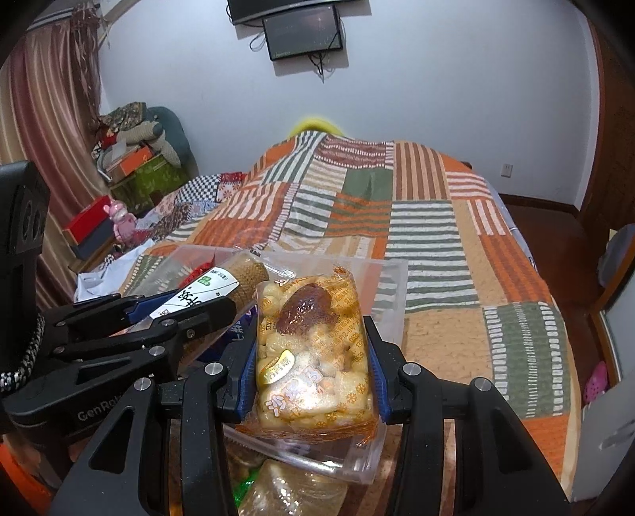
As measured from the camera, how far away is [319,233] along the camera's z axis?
0.453 meters

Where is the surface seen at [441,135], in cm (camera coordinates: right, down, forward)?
(78.2, -75.7, 115.7)

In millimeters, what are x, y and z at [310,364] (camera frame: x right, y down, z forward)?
(0, 37, 86)

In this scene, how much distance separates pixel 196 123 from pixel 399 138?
4.348ft

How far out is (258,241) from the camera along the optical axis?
1.422 ft

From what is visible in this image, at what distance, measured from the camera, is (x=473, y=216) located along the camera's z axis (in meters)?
0.368

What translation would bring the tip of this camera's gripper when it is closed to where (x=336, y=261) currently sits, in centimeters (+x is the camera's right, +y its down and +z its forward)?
(2.1, -3.9, 7.7)

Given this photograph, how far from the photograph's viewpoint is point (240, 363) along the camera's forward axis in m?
0.080

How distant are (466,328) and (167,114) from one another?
6.188ft

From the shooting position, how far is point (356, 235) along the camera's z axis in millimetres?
419

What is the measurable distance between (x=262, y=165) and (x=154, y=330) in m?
0.731

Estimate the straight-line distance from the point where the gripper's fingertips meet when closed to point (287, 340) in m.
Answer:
0.037

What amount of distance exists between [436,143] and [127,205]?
2.029 metres

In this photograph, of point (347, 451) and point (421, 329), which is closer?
point (347, 451)

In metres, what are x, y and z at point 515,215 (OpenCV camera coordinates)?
(1.382, -0.325, 1.192)

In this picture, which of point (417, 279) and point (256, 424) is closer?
point (256, 424)

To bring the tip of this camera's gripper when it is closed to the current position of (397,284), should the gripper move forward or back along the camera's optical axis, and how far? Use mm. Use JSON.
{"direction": "forward", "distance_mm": 51}

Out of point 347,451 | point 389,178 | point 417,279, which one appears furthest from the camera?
point 389,178

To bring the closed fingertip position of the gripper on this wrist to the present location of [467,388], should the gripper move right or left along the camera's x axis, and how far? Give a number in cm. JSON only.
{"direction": "right", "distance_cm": 5.3}

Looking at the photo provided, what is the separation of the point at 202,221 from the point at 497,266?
57.5 cm

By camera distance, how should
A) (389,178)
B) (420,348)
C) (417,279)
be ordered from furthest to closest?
(389,178) > (417,279) > (420,348)

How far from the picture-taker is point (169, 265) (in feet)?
0.859

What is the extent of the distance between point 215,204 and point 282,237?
0.617 meters

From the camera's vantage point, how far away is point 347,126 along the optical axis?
125.9cm

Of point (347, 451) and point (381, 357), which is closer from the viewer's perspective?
point (381, 357)

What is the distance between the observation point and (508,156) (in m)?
1.086

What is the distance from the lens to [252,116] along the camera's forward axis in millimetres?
1290
